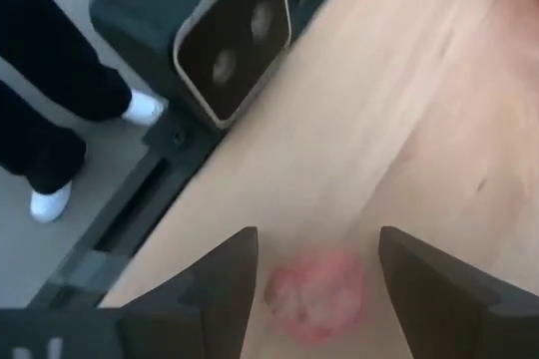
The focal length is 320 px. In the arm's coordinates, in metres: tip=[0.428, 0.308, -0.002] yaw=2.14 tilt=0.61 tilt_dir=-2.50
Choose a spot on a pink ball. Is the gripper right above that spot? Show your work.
Pink ball: pixel (315, 289)
Going straight down, the gripper lands at: (324, 237)
Gap right in the image ≈ -0.003 m
Gap up in the image ≈ -0.017 m
Image right, in the arm's axes = (cos(yaw), sin(yaw)) = (cos(2.14), sin(2.14)) = (-0.539, 0.842)
Image up, in the arm's axes = (-sin(yaw), cos(yaw)) = (-0.842, -0.539)
Move = gap right * image right + gap up * image up = -0.003 * (-0.539, 0.842) + (-0.017) * (-0.842, -0.539) = (0.016, 0.007) m
New position = tip + move = (0.428, 0.308) + (0.016, 0.007) = (0.444, 0.315) m
Distance to move = sqrt(0.016^2 + 0.007^2) = 0.017 m
Lined up (within 0.02 m)? 0.017 < 0.02, so yes
